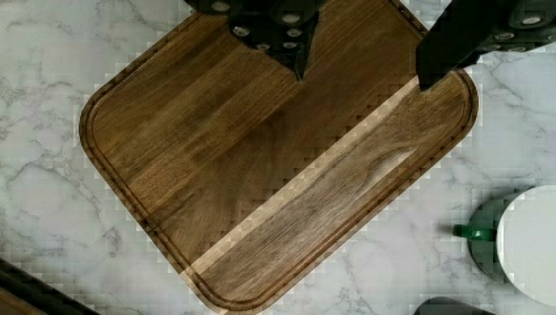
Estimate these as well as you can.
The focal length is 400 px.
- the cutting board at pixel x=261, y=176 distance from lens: 45 cm
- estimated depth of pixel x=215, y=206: 45 cm
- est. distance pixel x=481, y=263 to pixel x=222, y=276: 28 cm
